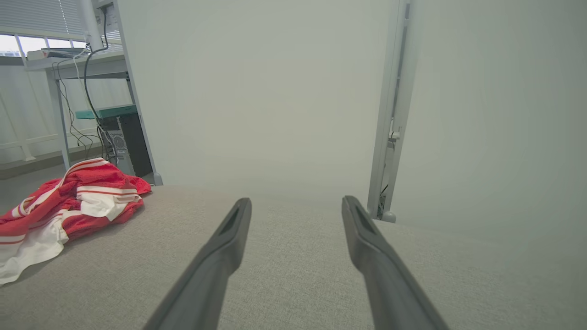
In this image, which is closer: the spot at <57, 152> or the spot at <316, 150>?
The spot at <316, 150>.
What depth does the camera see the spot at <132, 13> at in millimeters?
784 millimetres.
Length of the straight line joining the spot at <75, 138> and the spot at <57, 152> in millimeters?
426 millimetres.
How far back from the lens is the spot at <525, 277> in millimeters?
273 millimetres.
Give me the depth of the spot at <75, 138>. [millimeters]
1711 millimetres.
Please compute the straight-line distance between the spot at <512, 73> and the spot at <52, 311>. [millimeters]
856 millimetres.
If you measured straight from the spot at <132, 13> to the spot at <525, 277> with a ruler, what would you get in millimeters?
1249 millimetres.
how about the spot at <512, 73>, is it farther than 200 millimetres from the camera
Yes.
